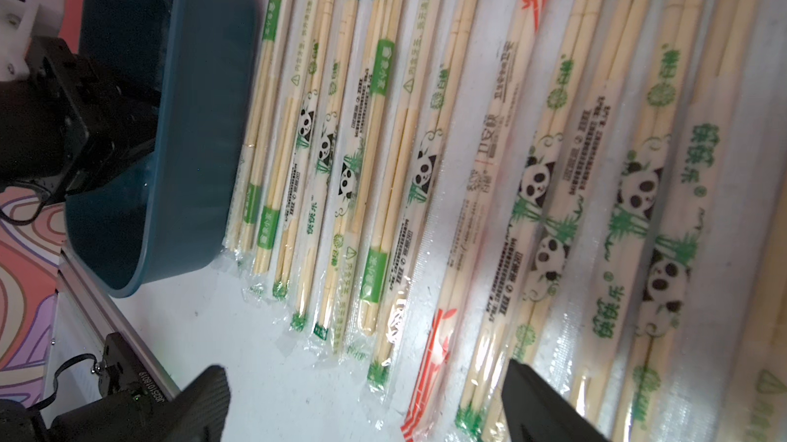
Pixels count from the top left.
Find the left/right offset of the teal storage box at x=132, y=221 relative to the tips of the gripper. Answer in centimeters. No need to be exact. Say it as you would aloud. Left twenty-four centimetres
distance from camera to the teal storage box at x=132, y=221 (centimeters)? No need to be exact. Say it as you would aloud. Thirty-two centimetres
